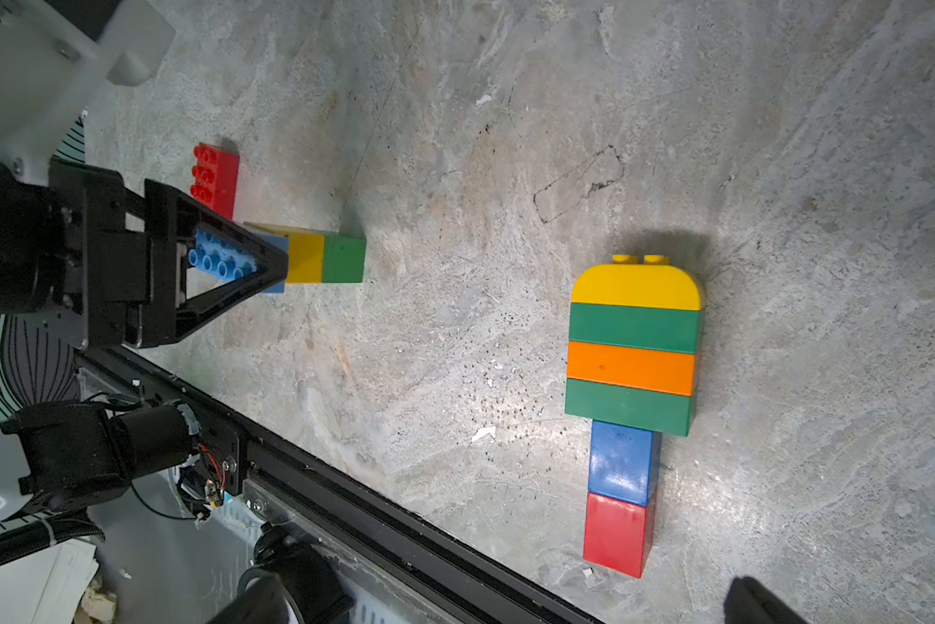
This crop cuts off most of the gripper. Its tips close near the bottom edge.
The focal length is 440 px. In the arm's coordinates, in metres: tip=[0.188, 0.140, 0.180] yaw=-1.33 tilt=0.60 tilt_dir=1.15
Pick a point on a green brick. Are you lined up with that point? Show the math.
Green brick: at (625, 406)
Where the gripper would land if it went straight down: (640, 431)
Offset right in the picture: about -0.009 m
Offset up in the picture: about 0.011 m
Picture right, in the arm's axes = (cos(yaw), sin(yaw)) = (cos(-1.33), sin(-1.33)) = (0.238, -0.971)
Picture up, in the arm's axes = (-sin(yaw), cos(yaw)) = (0.971, 0.238)
Move = offset right * picture right + offset up * picture up = -0.009 * (0.238, -0.971) + 0.011 * (0.971, 0.238) = (0.009, 0.011) m
New position = tip + move = (0.188, 0.140) + (0.009, 0.011) = (0.197, 0.151) m
Length of the move = sqrt(0.009^2 + 0.011^2) = 0.014 m
Lined up (within 0.02 m)? 0.014 < 0.02, so yes
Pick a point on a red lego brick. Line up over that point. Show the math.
Red lego brick: at (616, 528)
Where the gripper would land if it went straight down: (640, 431)
Offset right in the picture: about -0.012 m
Offset up in the picture: about -0.052 m
Picture right, in the arm's axes = (cos(yaw), sin(yaw)) = (cos(-1.33), sin(-1.33)) = (0.238, -0.971)
Picture up, in the arm's axes = (-sin(yaw), cos(yaw)) = (0.971, 0.238)
Move = offset right * picture right + offset up * picture up = -0.012 * (0.238, -0.971) + (-0.052) * (0.971, 0.238) = (-0.053, -0.001) m
New position = tip + move = (0.188, 0.140) + (-0.053, -0.001) = (0.135, 0.139) m
Length of the move = sqrt((-0.053)^2 + (-0.001)^2) = 0.053 m
Lined up to begin with (within 0.02 m)? 0.053 >= 0.02, so no
